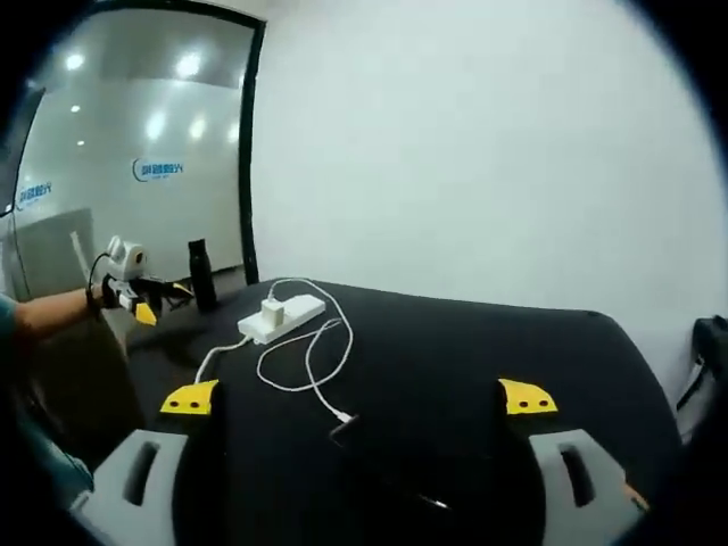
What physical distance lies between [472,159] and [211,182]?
3.393 feet

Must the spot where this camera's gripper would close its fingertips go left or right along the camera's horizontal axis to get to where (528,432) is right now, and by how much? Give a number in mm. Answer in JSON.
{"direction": "right", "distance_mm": 47}

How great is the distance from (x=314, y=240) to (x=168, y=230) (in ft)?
2.091

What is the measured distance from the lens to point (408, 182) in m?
0.623

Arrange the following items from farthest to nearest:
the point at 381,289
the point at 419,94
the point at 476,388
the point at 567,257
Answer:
the point at 381,289 → the point at 419,94 → the point at 567,257 → the point at 476,388

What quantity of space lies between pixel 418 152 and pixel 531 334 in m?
0.530

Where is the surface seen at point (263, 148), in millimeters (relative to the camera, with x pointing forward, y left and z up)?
(908, 446, 561)

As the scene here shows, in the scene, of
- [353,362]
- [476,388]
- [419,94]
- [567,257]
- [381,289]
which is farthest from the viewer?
[381,289]

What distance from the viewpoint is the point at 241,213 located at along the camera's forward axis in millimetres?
1017

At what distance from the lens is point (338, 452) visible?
0.659ft

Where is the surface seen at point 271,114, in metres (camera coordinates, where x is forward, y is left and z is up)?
(0.840, 0.406, 0.706)

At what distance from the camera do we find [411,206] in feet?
2.094

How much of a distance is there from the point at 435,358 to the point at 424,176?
0.464m

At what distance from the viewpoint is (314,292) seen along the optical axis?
762 mm

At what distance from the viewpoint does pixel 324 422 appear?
246 mm

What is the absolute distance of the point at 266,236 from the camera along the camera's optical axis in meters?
1.006

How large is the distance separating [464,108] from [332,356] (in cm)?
66.1

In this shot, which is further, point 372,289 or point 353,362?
point 372,289

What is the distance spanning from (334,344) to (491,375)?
28.6 centimetres

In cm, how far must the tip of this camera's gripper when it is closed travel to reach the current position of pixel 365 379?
22.7

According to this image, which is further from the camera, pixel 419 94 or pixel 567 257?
pixel 419 94

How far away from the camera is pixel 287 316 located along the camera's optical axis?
0.506 metres

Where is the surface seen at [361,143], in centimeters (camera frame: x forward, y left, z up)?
(66.5, 0.5, 39.9)

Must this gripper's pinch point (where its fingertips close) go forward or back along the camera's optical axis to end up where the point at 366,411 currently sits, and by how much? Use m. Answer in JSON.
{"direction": "forward", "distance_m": 0.136}

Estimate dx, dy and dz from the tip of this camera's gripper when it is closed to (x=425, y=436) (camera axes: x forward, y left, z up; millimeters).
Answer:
(86, -58, -125)

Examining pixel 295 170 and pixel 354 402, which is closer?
pixel 354 402

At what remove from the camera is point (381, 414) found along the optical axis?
256 millimetres
